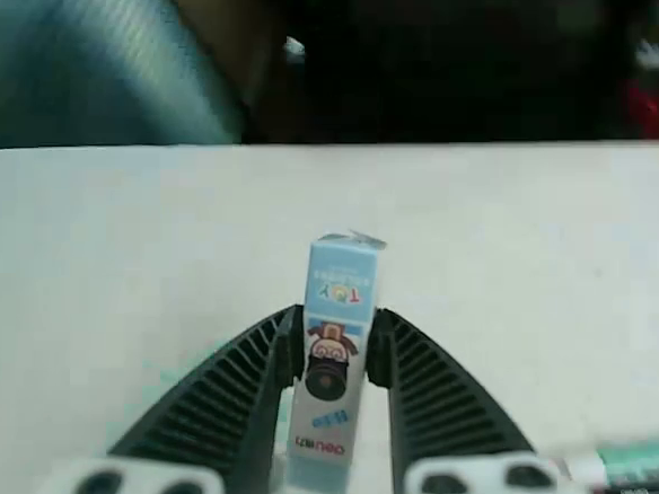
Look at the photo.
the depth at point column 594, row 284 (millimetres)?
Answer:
~372 millimetres.
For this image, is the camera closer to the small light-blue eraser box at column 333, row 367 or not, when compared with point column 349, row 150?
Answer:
Yep.
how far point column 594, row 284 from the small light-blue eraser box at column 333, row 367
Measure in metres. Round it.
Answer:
~0.30 metres.
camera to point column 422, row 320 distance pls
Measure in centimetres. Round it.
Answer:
~39 centimetres.
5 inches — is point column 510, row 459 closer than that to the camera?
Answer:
Yep.
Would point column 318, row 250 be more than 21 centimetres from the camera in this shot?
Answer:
Nope.
